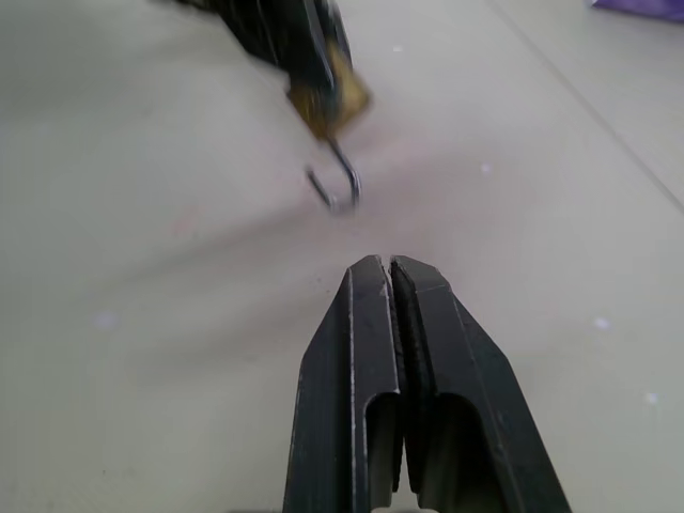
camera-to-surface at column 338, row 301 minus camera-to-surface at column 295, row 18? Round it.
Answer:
-2 inches.
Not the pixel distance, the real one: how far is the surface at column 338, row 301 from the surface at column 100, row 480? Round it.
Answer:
4 inches.
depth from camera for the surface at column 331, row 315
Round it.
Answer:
3 inches.
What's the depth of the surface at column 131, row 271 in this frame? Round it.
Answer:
6 inches.
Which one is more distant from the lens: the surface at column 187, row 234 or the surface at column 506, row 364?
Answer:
The surface at column 187, row 234.
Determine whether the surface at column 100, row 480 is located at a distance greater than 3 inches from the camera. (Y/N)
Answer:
Y.
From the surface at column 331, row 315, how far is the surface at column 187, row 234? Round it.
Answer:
4 inches.
